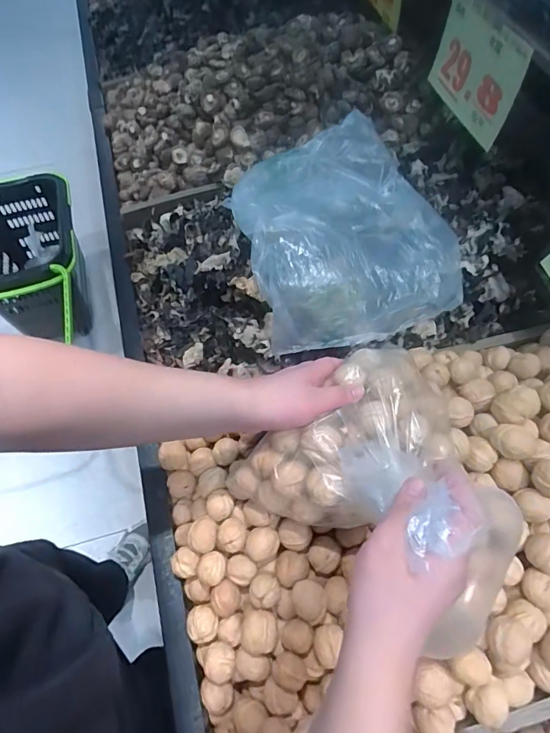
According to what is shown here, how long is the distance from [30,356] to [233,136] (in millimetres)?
607

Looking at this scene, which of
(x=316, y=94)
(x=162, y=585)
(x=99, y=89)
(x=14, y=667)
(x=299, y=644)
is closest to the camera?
(x=14, y=667)

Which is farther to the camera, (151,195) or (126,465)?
(126,465)

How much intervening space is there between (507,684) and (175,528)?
14.82 inches

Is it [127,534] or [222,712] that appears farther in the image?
[127,534]

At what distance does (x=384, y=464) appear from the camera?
1.360 ft

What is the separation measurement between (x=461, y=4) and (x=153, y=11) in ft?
2.37

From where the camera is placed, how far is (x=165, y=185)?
0.80 m

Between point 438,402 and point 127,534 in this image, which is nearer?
point 438,402

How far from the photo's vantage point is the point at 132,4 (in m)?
1.08

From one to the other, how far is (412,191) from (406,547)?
487 mm

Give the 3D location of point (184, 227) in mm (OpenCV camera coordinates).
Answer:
(-149, -229, 733)

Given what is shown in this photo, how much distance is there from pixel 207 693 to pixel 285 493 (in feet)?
0.75

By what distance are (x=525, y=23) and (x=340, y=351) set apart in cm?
51.9

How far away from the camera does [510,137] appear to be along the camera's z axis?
0.89 meters

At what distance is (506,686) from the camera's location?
1.456 feet

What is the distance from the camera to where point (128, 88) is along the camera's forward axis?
934 millimetres

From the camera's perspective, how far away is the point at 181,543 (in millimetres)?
546

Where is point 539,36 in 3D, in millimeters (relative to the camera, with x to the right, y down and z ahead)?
(349, -435, 585)

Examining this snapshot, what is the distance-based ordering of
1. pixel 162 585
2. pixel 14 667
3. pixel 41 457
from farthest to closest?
1. pixel 41 457
2. pixel 162 585
3. pixel 14 667

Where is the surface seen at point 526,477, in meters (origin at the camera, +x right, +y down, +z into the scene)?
(0.268, 0.118, 0.492)

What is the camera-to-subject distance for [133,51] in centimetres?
100.1

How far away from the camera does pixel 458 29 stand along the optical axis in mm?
707
